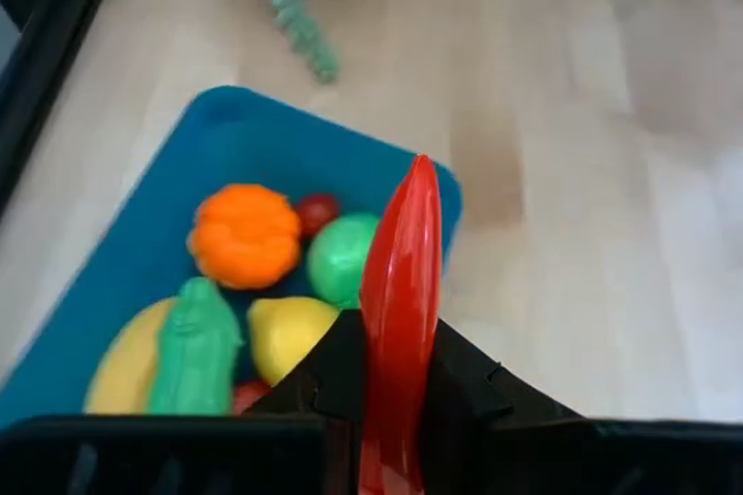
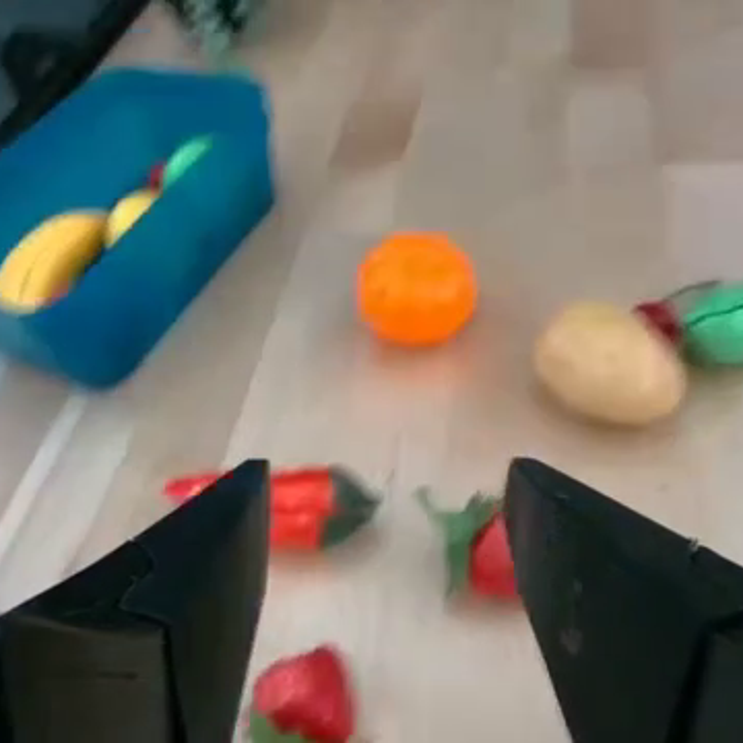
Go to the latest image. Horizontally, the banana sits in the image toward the left.
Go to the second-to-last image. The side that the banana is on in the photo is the left.
